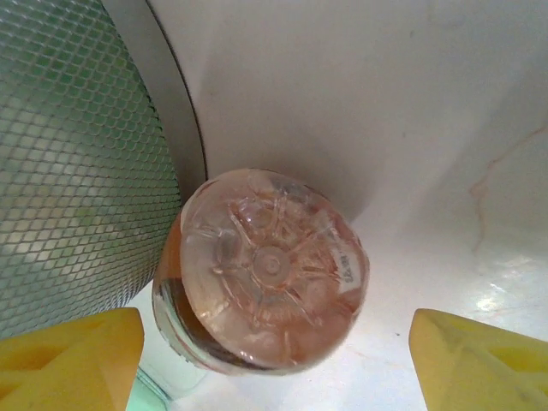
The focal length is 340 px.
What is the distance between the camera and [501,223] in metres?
0.09

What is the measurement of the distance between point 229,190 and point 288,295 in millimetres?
32

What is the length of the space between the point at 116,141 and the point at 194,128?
34 millimetres

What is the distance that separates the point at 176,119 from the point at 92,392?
91 mm

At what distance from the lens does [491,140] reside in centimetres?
8.0

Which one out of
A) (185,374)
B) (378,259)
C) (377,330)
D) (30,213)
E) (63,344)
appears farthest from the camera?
(185,374)

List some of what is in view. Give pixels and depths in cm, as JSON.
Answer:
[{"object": "bin wall", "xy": [78, 163], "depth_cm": 9.9}]

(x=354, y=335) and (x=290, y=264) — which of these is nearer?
(x=290, y=264)

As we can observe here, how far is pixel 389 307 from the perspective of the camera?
0.13m

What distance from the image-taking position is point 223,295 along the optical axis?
8.2 cm

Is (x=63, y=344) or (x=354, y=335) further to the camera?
(x=354, y=335)

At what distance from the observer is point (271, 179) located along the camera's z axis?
0.321ft

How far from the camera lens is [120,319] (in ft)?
0.27

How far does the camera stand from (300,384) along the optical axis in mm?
220

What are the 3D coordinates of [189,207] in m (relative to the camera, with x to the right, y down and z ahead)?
(-0.022, 0.001, 0.089)

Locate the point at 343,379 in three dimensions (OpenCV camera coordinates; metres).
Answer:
(0.039, 0.096, 0.184)

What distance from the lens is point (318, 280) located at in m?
0.09

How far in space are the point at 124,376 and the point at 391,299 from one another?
0.09 m
